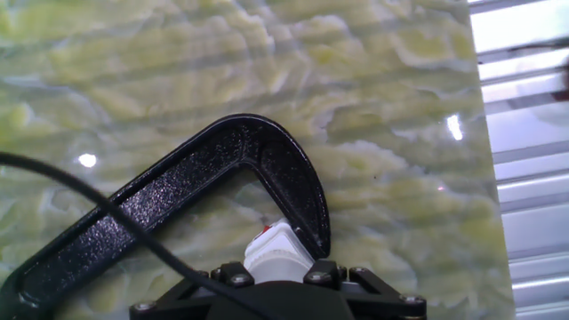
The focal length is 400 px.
From the lens, the spot at (268, 209) is about 0.329 meters away.
Looking through the camera, the spot at (381, 43) is about 0.319 meters away.
The z-distance from the camera to the spot at (197, 216) is 0.334 meters.
